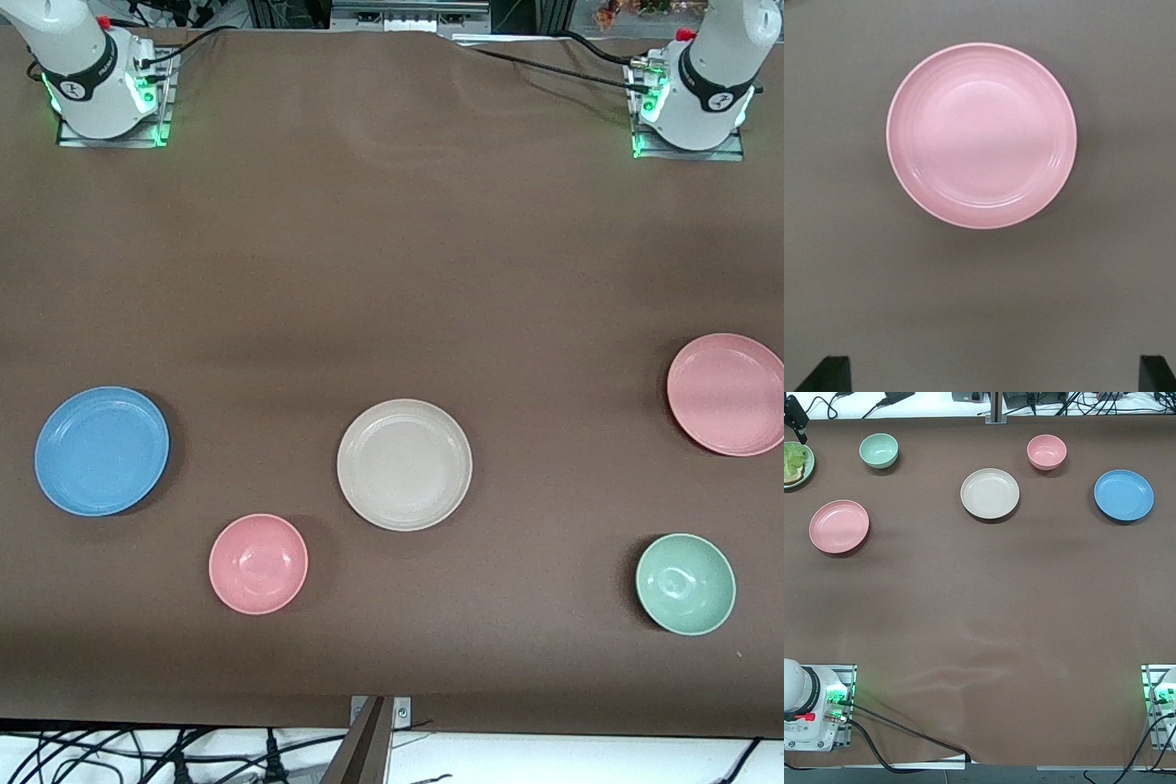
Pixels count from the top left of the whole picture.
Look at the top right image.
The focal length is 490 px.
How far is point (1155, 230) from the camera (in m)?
0.57
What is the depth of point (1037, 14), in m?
0.50
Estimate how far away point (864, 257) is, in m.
0.57
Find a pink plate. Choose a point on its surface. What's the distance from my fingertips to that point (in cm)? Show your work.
Where the fingertips would meet: pixel (996, 366), depth ≈ 16.4 cm
Pink plate: pixel (982, 135), depth ≈ 52.9 cm
Forward = object depth - fingertip depth = 52.9 - 16.4 = 36.5 cm
Right of the fingertips ≈ -3.8 cm
Down from the fingertips ≈ -11.2 cm
Straight-line distance = sqrt(forward^2 + right^2 + down^2) = sqrt(36.5^2 + (-3.8)^2 + (-11.2)^2) = 38.4 cm
